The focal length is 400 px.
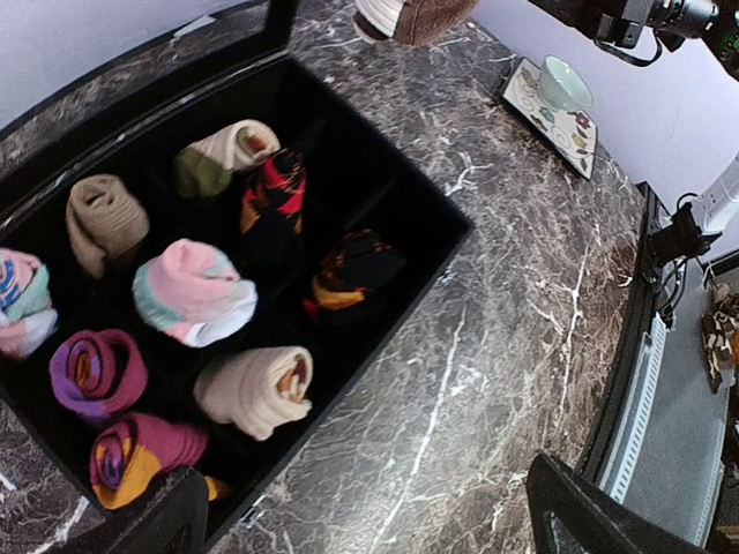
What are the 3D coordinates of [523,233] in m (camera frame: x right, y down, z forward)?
(0.209, -0.057, 0.475)

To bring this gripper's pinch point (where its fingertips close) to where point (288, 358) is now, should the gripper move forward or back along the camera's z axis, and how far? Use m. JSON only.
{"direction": "forward", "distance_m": 0.140}

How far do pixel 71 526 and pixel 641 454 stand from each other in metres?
0.67

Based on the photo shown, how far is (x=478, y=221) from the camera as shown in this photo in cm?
44.9

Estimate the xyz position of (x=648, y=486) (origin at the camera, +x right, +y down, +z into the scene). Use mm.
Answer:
(429, 309, 424)

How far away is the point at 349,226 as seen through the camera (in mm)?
314

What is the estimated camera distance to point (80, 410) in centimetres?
16.3

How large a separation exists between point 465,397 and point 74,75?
540 mm

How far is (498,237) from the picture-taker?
1.486ft

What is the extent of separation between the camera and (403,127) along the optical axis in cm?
45.7

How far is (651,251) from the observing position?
598 millimetres

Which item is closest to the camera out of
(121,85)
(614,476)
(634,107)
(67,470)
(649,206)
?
(67,470)

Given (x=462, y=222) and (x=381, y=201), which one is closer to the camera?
(x=462, y=222)

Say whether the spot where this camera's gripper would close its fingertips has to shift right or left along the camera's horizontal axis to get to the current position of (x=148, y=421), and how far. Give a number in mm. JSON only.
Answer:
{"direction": "left", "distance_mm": 124}

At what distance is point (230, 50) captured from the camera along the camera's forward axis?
0.940ft

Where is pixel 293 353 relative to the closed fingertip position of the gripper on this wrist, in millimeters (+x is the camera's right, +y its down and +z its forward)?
(-43, -8, 145)

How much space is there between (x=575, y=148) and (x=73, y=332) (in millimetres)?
734

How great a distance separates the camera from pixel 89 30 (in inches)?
11.47

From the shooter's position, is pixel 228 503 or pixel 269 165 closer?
pixel 228 503

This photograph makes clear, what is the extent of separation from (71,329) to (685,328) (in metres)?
0.92

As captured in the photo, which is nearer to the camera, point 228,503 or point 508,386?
point 228,503

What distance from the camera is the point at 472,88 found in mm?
549

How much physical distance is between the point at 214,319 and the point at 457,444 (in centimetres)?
25.3

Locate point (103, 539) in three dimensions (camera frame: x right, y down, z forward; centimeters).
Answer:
(-4.8, 4.9, 5.2)

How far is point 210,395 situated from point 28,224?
0.17m

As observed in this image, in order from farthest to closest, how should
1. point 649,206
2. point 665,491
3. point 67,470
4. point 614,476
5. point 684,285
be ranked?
1. point 649,206
2. point 684,285
3. point 665,491
4. point 614,476
5. point 67,470

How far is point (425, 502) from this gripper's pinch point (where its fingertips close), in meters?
0.27
